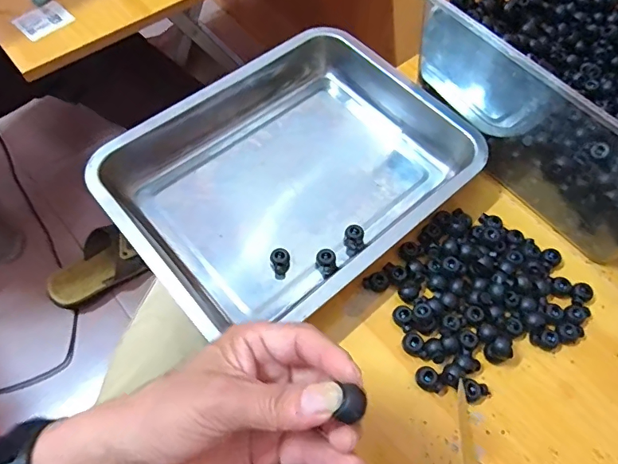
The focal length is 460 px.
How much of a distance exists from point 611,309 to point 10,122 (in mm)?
1215

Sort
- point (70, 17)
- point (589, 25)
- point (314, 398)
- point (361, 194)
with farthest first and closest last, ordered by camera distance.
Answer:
point (70, 17) → point (589, 25) → point (361, 194) → point (314, 398)

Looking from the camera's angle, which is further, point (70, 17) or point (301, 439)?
point (70, 17)

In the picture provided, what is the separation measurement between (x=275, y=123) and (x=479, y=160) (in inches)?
8.52

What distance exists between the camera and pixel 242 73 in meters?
0.47

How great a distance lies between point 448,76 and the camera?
44.1cm

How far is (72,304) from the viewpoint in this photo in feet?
2.84

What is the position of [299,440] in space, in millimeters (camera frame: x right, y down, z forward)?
(-5, 113, 248)

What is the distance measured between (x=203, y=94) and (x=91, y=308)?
23.75 inches

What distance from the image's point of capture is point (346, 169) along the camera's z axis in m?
0.46

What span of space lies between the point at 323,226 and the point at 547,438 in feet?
0.82

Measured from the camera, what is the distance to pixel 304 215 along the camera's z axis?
1.449 ft

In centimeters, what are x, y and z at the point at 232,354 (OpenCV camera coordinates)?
(-4.2, 6.6, 24.8)

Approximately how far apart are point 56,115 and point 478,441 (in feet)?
3.73

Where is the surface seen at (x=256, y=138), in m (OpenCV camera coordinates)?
(-0.056, -0.100, 0.488)

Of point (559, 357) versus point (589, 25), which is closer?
point (559, 357)

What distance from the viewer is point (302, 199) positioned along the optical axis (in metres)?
0.45

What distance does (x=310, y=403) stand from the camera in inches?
8.46

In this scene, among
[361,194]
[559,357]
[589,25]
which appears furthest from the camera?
[589,25]

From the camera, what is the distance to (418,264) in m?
0.41

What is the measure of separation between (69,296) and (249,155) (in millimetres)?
586

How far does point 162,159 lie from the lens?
1.475ft

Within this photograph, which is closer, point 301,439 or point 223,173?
point 301,439
